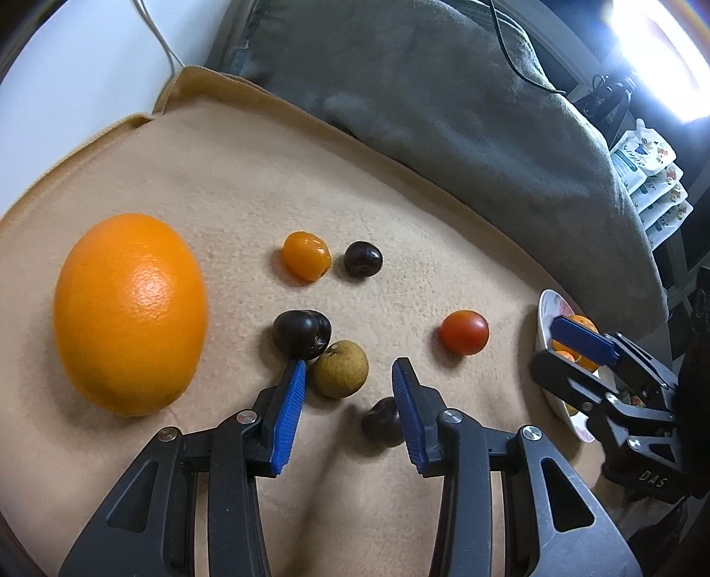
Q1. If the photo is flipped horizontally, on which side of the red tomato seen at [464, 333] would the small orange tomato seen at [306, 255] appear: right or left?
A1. right

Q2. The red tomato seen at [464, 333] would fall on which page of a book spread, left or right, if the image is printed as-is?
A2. right

